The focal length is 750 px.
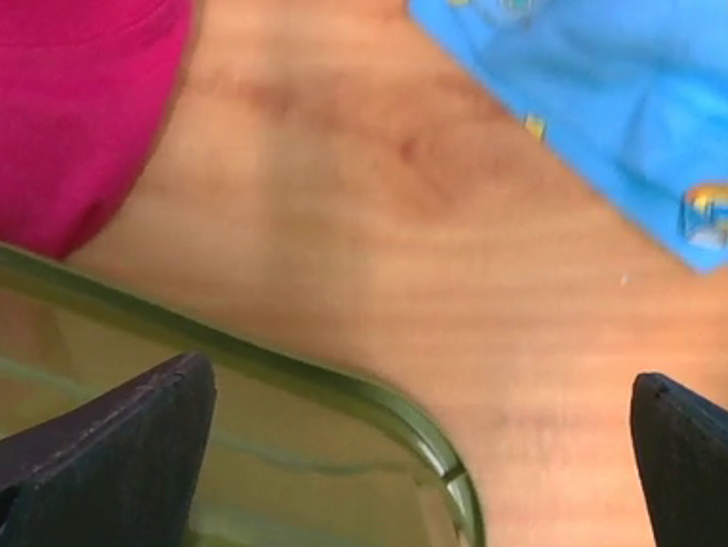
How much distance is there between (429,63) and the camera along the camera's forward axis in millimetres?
287

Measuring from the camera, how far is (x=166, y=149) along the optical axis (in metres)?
0.284

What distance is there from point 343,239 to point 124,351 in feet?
0.293

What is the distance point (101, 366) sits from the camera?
233 millimetres

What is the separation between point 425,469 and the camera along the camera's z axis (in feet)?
0.904

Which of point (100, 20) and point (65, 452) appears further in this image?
point (100, 20)

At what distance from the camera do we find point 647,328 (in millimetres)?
294

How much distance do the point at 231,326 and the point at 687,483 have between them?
0.666 feet

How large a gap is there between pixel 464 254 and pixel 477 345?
3.6cm

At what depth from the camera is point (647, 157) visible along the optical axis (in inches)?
11.07

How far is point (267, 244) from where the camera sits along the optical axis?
28.7 cm

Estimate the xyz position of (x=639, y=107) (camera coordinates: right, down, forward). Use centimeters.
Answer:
(10.6, -6.4, 28.1)

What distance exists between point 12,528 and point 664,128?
265 millimetres

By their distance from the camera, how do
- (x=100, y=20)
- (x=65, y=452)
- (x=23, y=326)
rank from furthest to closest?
1. (x=100, y=20)
2. (x=23, y=326)
3. (x=65, y=452)

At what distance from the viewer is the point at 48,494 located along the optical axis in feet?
0.290

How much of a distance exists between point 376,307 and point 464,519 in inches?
3.52

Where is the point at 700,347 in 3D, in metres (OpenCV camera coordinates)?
(0.138, 0.031, 0.295)

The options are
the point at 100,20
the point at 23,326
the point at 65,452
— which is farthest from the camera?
the point at 100,20

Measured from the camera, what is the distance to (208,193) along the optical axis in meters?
0.285

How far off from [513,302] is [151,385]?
19.1cm

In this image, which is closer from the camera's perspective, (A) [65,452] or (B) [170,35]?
(A) [65,452]

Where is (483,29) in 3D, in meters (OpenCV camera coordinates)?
(0.046, -0.093, 0.282)
